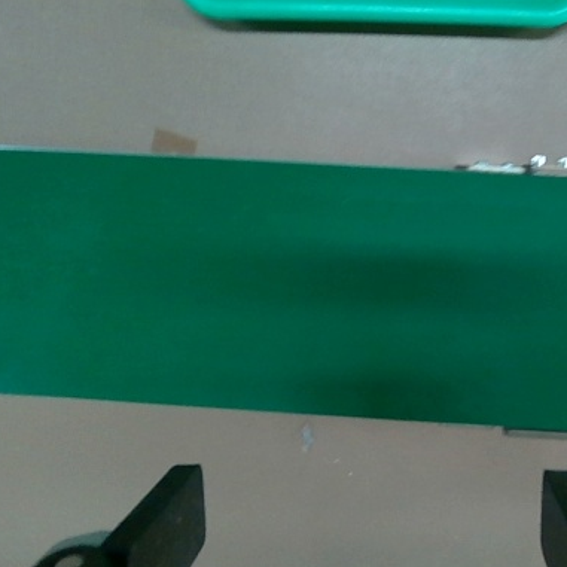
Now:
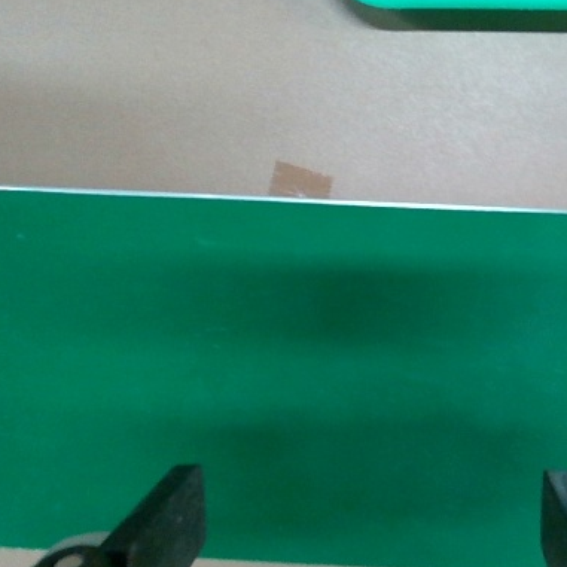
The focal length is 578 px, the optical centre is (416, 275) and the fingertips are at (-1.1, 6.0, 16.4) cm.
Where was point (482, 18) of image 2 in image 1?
[297, 25]
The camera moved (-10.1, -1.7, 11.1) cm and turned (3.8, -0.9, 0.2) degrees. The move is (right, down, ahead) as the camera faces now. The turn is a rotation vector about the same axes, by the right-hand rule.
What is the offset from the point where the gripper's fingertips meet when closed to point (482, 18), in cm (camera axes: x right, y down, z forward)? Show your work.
In image 1: (297, 25)
Lens distortion: small
Without the rotation = (297, 25) rotated by (-3.8, 0.9, -0.2) degrees = (309, 70)
Disparity in x = 309 - 482 = -173 px
Pixels from centre = 309 - 416 = -107 px
Depth = (focal length · move right - pixels from centre · move ahead) / disparity = (578 · (-10.1) - (-107) · 11.1) / (-173) = (-5837.8 - (-1187.7)) / (-173) = -4650.1 / (-173) = 26.9 cm
Right of the camera = (x - centre x) · depth / focal length = (482 - 416) · 26.9 / 578 = 3.1 cm
Down from the camera = (y - centre y) · depth / focal length = (18 - 275) · 26.9 / 578 = -12.0 cm
From the fingertips = (right, down, depth) - fingertips = (3.1, -12.0, 26.9) - (-1.1, 6.0, 16.4) = (4.2, -18.0, 10.5) cm
Would closing now pinch that exact spot? no
